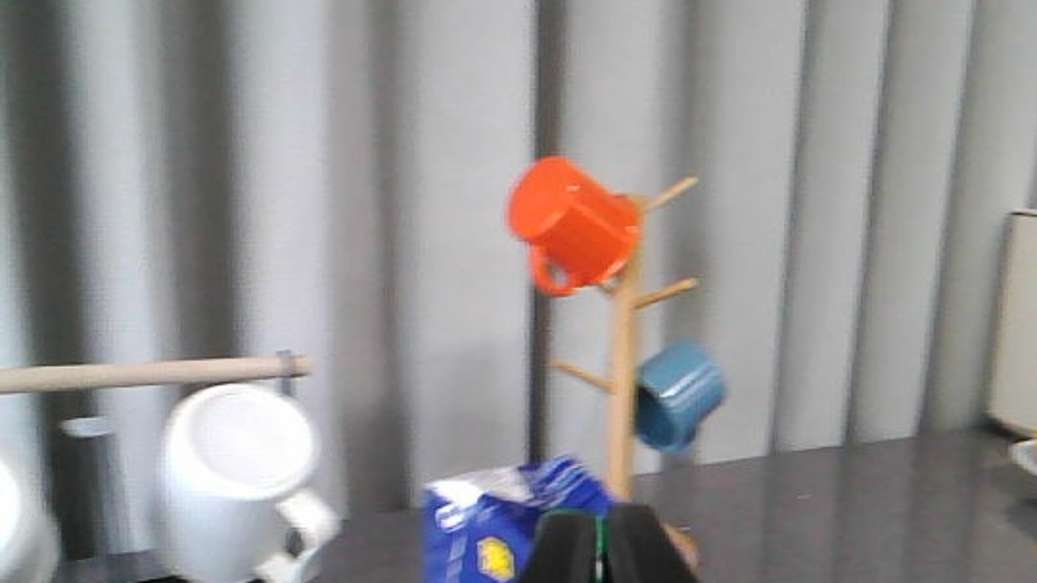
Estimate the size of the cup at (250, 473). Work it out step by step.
True span: about 10.9 cm
Opposite edges: (243, 581), (256, 386)
Span in pixels = sqrt((256 - 243)^2 + (581 - 386)^2) = 195 px
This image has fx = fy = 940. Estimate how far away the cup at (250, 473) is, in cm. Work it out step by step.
Depth = focal length * true span / span in pixels = 940 * 10.9 / 195 = 52.5 cm
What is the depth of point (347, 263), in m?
0.731
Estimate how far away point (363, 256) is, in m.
0.746
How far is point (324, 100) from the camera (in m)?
0.671
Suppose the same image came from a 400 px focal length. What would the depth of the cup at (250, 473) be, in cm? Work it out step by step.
Depth = focal length * true span / span in pixels = 400 * 10.9 / 195 = 22.4 cm
